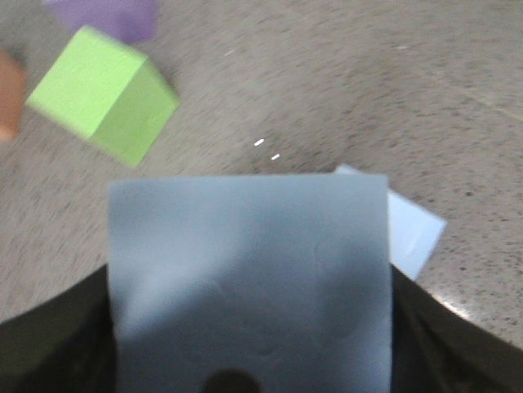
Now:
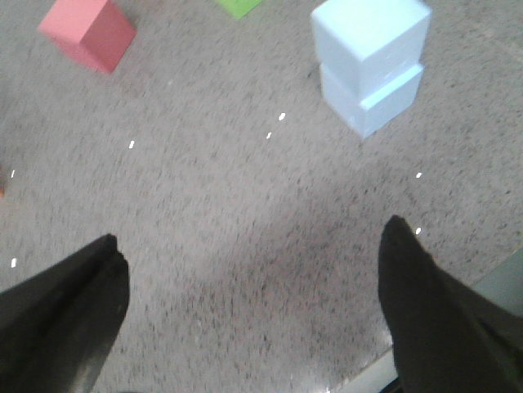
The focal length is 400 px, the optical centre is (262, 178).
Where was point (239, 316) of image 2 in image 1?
out of view
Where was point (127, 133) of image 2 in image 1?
out of view
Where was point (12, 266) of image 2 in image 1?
out of view
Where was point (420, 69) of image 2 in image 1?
[442, 228]
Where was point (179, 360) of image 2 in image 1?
out of view
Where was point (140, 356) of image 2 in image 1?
out of view
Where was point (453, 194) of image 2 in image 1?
out of view
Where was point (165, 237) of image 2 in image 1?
out of view
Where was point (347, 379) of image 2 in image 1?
out of view
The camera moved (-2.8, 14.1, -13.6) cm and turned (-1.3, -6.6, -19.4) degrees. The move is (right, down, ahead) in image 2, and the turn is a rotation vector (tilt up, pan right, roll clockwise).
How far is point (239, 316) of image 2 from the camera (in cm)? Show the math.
Same point in image 1: out of view, so can't triangulate
Estimated depth: about 34.7 cm
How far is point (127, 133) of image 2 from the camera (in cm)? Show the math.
Same point in image 1: out of view, so can't triangulate
Estimated depth: about 43.3 cm
